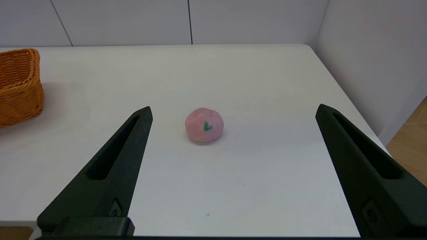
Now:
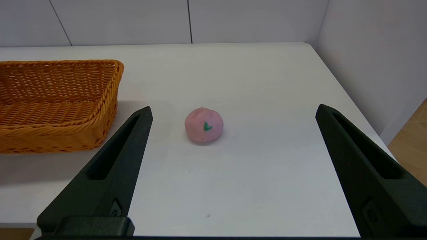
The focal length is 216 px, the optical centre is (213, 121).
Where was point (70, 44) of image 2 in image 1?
[71, 44]
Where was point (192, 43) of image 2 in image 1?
[192, 44]
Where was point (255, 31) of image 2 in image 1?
[255, 32]
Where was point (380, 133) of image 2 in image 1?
[378, 134]
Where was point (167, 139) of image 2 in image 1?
[167, 139]
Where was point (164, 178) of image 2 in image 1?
[164, 177]
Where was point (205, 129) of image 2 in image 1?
[205, 129]
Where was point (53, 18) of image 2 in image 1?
[54, 18]
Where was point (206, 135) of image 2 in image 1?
[206, 135]
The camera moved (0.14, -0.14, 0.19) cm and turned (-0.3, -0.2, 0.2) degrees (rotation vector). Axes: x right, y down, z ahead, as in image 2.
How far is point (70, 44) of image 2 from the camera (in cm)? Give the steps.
Match in image 1: (71, 44)
Lens distortion: small
Without the rotation = (71, 44) rotated by (0.3, 0.2, -0.2) degrees = (72, 43)
Shift in x = 72 - 70 = 2 px, too small to triangulate
Depth by eye ≈ 69.0 cm
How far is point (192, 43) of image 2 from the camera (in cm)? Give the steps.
Match in image 1: (192, 44)
Lens distortion: small
Without the rotation = (192, 44) rotated by (0.3, 0.2, -0.2) degrees = (192, 43)
Shift in x = 192 - 192 = 0 px, too small to triangulate
Depth by eye ≈ 68.3 cm
